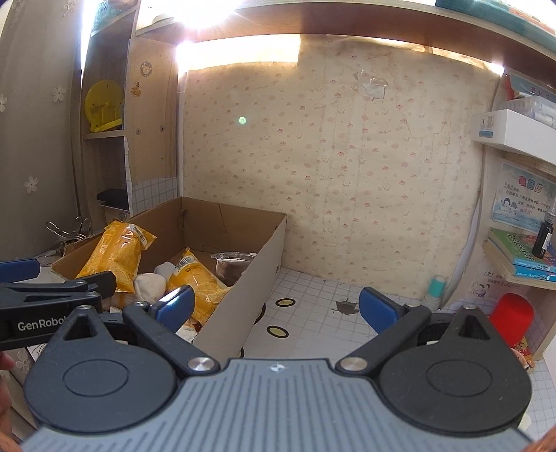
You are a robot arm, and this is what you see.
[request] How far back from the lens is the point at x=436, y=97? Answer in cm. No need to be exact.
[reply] About 30 cm
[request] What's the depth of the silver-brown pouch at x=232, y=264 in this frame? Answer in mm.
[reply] About 346 mm
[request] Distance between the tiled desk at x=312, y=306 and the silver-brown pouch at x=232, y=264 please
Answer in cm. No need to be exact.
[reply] About 16 cm
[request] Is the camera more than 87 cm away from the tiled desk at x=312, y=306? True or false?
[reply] False
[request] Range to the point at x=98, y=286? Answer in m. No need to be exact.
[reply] About 0.14 m
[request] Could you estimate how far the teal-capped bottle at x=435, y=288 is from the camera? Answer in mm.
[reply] About 383 mm
